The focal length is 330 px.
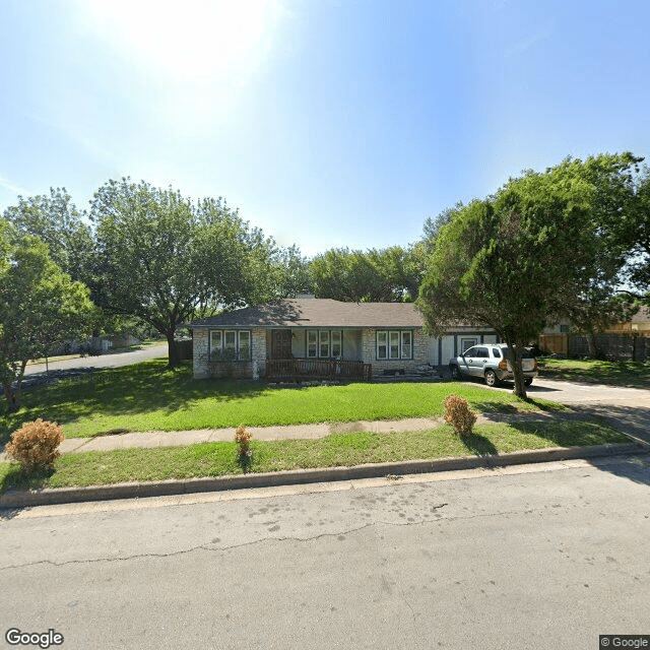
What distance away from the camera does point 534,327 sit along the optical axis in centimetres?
943

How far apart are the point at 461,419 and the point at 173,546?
19.1ft

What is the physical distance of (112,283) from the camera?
20.1m

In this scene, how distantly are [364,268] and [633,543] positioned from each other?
3324cm

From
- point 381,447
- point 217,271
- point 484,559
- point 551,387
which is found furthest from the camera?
point 217,271

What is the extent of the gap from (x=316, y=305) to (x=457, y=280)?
12166mm

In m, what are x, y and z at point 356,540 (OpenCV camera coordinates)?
(0.38, 2.59, 4.00)

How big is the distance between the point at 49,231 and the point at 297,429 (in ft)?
73.5

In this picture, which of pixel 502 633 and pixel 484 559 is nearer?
pixel 502 633

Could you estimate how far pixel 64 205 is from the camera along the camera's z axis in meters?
21.7

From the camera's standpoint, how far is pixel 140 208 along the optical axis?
2003 centimetres

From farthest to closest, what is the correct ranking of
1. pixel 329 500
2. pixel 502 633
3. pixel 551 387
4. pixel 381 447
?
pixel 551 387 → pixel 381 447 → pixel 329 500 → pixel 502 633

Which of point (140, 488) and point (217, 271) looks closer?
point (140, 488)

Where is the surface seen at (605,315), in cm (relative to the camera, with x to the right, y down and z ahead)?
(847, -29, 1004)

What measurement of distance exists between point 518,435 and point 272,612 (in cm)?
658

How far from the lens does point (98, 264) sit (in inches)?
802

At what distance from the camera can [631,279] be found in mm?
20781

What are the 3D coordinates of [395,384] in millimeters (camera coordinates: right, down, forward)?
(3068, 2582, 14461)

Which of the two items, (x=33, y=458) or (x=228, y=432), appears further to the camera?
(x=228, y=432)

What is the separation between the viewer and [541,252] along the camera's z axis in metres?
8.55

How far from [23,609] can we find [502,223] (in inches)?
447

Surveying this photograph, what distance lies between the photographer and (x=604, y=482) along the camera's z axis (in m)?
5.56

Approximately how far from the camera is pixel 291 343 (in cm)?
1931
